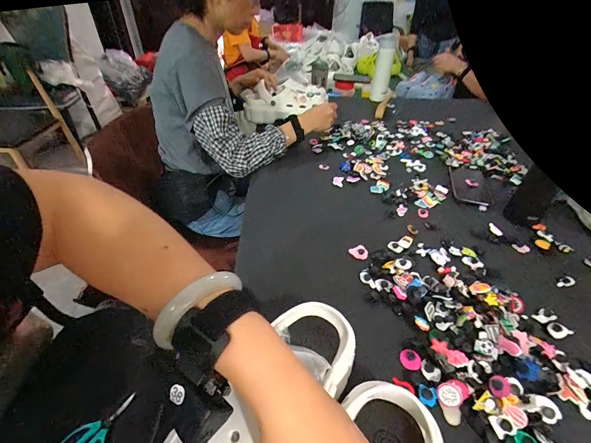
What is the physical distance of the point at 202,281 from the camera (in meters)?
0.20

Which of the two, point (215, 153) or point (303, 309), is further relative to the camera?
point (215, 153)

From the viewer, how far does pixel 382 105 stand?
1110 millimetres

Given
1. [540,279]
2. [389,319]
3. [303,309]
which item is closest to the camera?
[303,309]

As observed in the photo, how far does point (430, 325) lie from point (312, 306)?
0.18m

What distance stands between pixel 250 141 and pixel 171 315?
0.60 metres

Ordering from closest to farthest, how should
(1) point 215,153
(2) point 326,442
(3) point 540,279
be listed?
1. (2) point 326,442
2. (3) point 540,279
3. (1) point 215,153

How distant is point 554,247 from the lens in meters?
0.54

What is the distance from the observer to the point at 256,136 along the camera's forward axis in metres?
0.74

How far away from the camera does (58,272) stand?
1359 millimetres

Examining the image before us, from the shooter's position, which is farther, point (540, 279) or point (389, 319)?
point (540, 279)

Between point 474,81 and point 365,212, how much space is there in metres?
1.24

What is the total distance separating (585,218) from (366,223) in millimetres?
434

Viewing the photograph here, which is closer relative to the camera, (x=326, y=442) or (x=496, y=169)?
(x=326, y=442)

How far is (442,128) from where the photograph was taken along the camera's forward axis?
3.185 ft

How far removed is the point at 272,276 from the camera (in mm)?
492

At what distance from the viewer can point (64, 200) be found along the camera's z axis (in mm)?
220

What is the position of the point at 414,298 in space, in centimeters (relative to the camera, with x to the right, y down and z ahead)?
(17.8, 11.5, 43.6)

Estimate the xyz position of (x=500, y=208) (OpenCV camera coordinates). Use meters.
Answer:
(0.434, -0.027, 0.618)

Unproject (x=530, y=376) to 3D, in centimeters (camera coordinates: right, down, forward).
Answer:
(28.2, 18.5, 34.9)

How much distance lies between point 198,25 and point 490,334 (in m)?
0.92

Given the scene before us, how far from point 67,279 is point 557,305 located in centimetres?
175.6

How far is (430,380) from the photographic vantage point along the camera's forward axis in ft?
1.15
